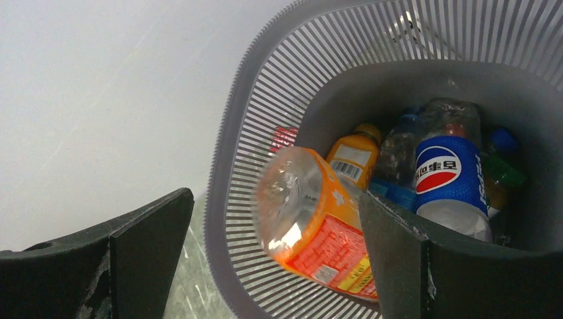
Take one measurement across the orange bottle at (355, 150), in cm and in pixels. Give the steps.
Physical size ≈ 5.0 cm
Edges: (338, 140), (375, 162)
Apparent size = √((375 − 338)² + (162 − 140)²) = 43 px
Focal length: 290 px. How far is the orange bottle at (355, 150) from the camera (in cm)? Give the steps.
Distance from the camera = focal length × physical size / apparent size = 290 × 5.0 / 43 = 33.7 cm
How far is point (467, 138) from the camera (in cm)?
28.1
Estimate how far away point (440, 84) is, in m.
0.287
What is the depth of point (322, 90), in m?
0.297
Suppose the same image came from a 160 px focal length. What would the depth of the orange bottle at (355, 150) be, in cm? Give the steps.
Distance from the camera = focal length × physical size / apparent size = 160 × 5.0 / 43 = 18.6 cm
